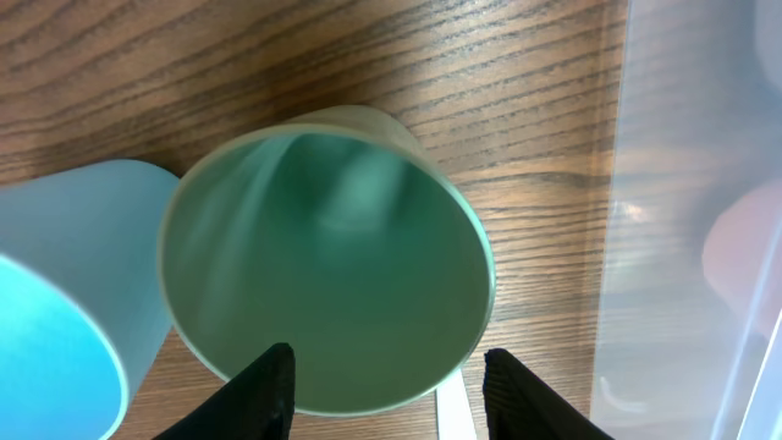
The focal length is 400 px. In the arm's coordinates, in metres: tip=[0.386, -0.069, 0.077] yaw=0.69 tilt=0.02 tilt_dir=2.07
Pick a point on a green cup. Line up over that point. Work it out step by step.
Green cup: at (324, 252)
Spot straight below the gripper: (390, 237)
Offset right in the picture ~ -0.025 m
Offset up in the picture ~ -0.005 m
Picture right, in the arm's axes = (cos(yaw), sin(yaw)) = (cos(0.69), sin(0.69)) = (0.771, 0.637)
Picture up, in the arm's axes = (-sin(yaw), cos(yaw)) = (-0.637, 0.771)
Move = offset right * picture right + offset up * picture up = -0.025 * (0.771, 0.637) + (-0.005) * (-0.637, 0.771) = (-0.016, -0.020) m
Target = tip + move = (0.386, -0.069) + (-0.016, -0.020) = (0.370, -0.089) m
Length of the move = sqrt((-0.016)**2 + (-0.020)**2) = 0.026 m
Lined up before the move (within 0.02 m)? 0.026 >= 0.02, so no
